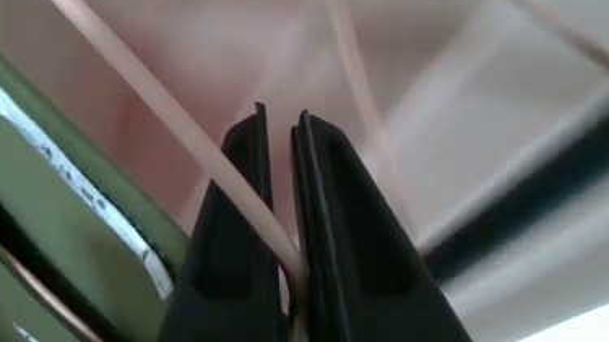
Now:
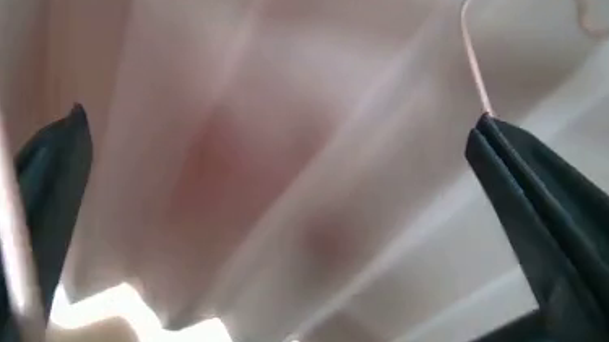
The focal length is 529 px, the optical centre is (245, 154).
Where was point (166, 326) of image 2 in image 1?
hidden
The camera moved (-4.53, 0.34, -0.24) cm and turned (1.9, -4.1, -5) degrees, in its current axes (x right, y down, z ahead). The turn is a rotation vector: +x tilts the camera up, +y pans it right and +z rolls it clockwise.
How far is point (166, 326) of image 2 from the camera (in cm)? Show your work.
In image 1: hidden, so can't triangulate
Depth ≈ 102.7 cm
